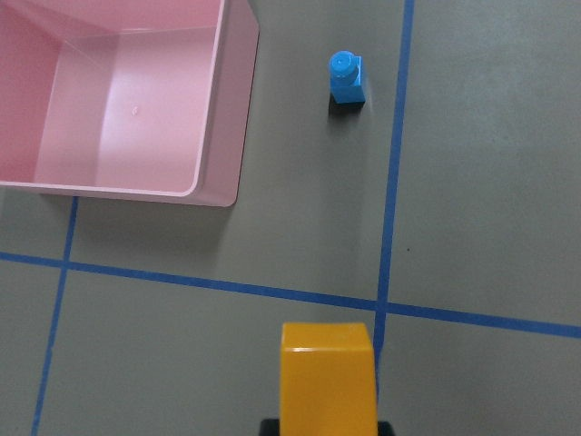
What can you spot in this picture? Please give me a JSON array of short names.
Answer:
["pink bin", "small blue piece with a round peg", "orange-yellow block-like object", "grey surface with blue lines"]
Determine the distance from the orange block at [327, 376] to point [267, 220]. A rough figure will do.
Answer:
About 317 mm.
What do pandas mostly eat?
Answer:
Giant pandas mostly eat bamboo.
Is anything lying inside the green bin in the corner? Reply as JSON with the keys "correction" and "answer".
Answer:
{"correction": "The bin in the corner is pink, not green.", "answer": "No objects can be seen in the part of it that is in view."}
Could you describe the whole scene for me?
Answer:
The camera looks down on a plain grey surface crossed by blue lines. A pink bin sits in the top left corner, and a little blue piece with a round peg stands near the top. An orange-yellow block-like object pokes in from the bottom edge, with dark parts on either side of it.
